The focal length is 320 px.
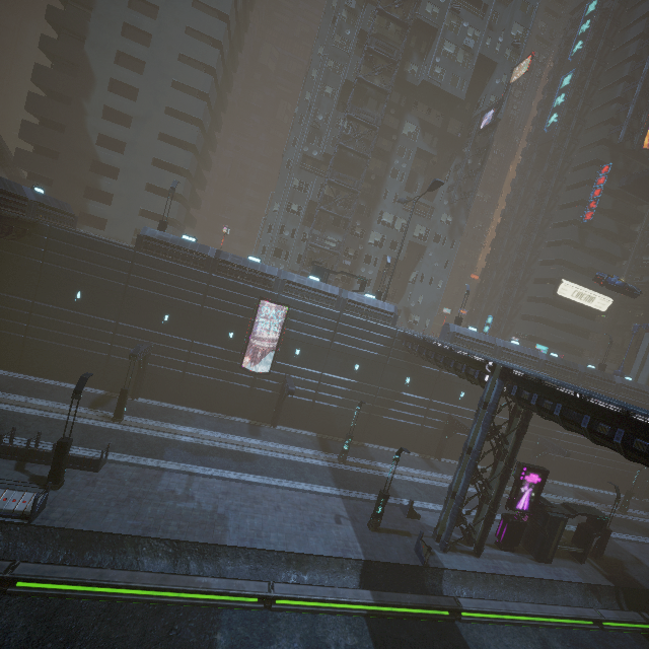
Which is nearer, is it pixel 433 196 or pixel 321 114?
pixel 321 114

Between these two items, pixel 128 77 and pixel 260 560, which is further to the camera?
pixel 128 77

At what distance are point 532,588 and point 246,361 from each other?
996 inches

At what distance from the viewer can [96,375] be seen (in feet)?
88.6

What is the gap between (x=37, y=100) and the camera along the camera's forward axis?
34844 mm

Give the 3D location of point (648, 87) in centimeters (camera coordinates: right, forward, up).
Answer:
(4437, 4444, 3243)

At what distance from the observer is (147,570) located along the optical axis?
46.6 ft

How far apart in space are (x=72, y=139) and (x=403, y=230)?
40.8 m

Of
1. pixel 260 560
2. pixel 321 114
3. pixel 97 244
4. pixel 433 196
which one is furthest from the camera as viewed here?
pixel 433 196

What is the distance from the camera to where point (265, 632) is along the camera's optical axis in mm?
13344

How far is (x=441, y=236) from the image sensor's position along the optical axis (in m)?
46.7

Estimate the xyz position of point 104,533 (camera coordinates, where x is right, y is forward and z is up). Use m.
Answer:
(-9.74, 14.40, -9.29)

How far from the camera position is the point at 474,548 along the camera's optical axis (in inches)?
803

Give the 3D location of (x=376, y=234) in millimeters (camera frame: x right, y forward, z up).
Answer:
(7202, 44750, 12376)

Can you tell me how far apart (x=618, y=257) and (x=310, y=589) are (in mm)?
62581

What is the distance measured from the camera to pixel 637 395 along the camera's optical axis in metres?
40.3

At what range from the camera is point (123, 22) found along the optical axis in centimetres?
3544

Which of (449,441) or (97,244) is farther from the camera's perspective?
(449,441)

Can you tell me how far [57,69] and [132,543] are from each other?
47400 millimetres

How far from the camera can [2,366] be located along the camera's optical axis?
83.7 ft

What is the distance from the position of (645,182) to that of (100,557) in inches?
2731

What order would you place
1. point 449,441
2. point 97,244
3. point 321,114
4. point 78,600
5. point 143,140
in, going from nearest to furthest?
1. point 78,600
2. point 97,244
3. point 449,441
4. point 143,140
5. point 321,114

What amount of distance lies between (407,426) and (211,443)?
764 inches
